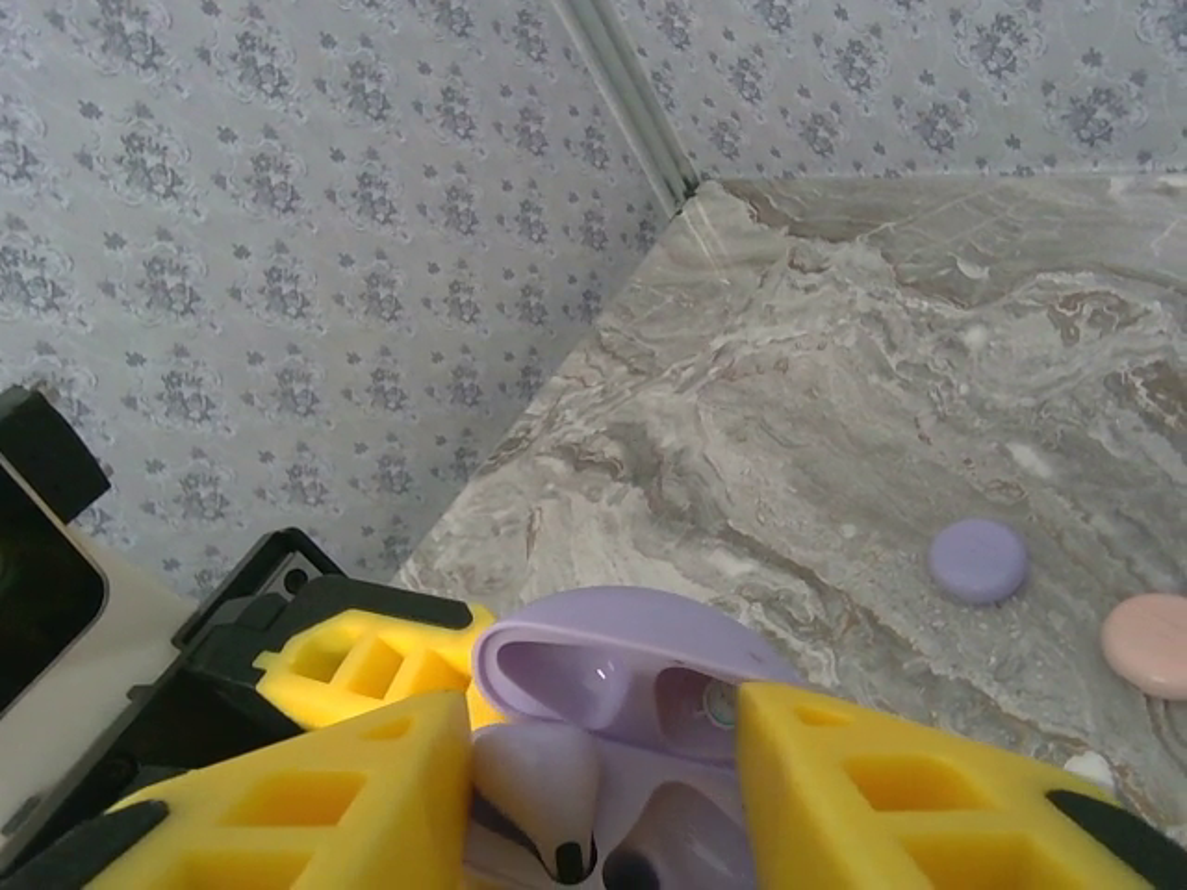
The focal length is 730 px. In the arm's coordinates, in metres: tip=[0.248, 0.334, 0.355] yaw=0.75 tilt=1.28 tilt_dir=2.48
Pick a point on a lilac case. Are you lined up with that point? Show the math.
Lilac case: pixel (640, 666)
Spot straight below the gripper: (604, 719)
Error right in the image ≈ 0.007 m
Error up in the image ≈ 0.004 m
Image right, in the arm's axes = (cos(yaw), sin(yaw)) = (cos(0.75), sin(0.75)) = (0.732, 0.682)
Image up, in the arm's axes = (-sin(yaw), cos(yaw)) = (-0.682, 0.732)
Move = error right · image right + error up · image up = 0.007 · (0.732, 0.682) + 0.004 · (-0.682, 0.732) = (0.002, 0.008) m
Goal = tip + move = (0.248, 0.334) + (0.002, 0.008) = (0.250, 0.342) m
Distance to move = √(0.002² + 0.008²) = 0.008 m
Lined up (within 0.02 m)? 0.008 < 0.02, so yes
